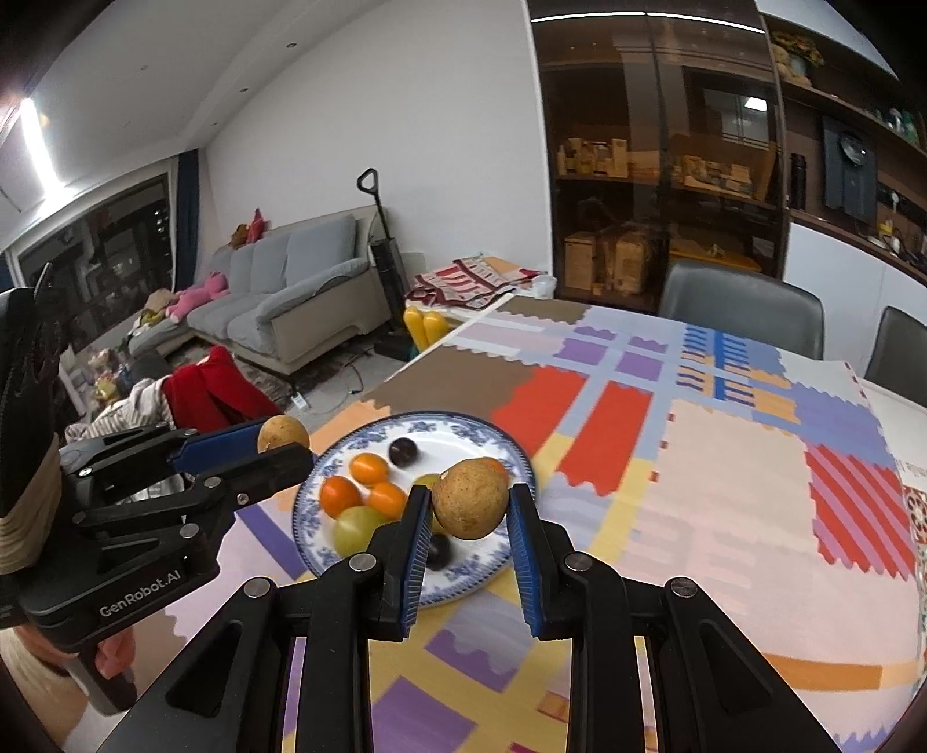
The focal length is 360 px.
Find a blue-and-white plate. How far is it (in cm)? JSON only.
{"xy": [445, 438], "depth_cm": 35.9}
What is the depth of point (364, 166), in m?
1.78
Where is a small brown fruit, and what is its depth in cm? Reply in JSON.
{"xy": [471, 492], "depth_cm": 10.4}
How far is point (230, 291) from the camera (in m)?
2.90
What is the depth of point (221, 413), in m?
0.47
